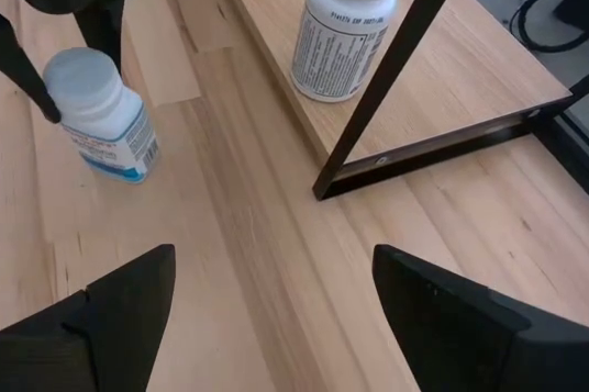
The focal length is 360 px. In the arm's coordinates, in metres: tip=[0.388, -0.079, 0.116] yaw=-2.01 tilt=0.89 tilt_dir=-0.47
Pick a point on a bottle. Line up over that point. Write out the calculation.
Bottle: at (346, 20)
Spot straight below the gripper: (255, 329)
Offset right in the image ≈ 0.045 m
Offset up in the image ≈ 0.139 m
Image right, in the arm's axes = (cos(yaw), sin(yaw)) = (cos(-2.01), sin(-2.01)) = (-0.425, -0.905)
Image up, in the arm's axes = (-sin(yaw), cos(yaw)) = (0.905, -0.425)
Move = offset right × image right + offset up × image up = 0.045 × (-0.425, -0.905) + 0.139 × (0.905, -0.425) = (0.107, -0.100) m
Target = tip + move = (0.388, -0.079) + (0.107, -0.100) = (0.495, -0.179) m
Length of the move = √(0.107² + (-0.100)²) = 0.146 m
Lined up before moving (within 0.02 m)? 0.146 ≥ 0.02, so no
